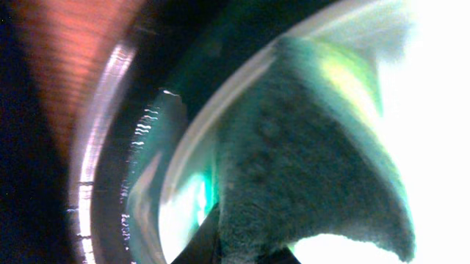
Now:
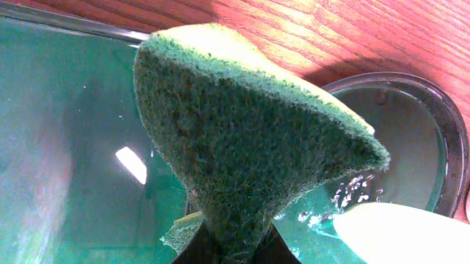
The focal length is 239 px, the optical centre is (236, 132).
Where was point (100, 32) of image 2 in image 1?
out of view
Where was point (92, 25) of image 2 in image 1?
out of view
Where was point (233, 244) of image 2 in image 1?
moved
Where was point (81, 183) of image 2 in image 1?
out of view
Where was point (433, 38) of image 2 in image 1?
out of view
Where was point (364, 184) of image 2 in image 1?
out of view
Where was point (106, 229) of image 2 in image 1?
out of view
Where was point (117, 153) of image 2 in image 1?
out of view
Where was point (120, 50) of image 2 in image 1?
out of view
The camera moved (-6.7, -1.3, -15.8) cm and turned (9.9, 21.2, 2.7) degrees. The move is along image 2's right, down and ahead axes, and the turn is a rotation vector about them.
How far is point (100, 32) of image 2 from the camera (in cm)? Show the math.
In image 1: out of view, so can't triangulate
Estimated depth ≈ 16.6 cm
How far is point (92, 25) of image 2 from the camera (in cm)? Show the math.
In image 1: out of view, so can't triangulate
Estimated depth ≈ 16.4 cm
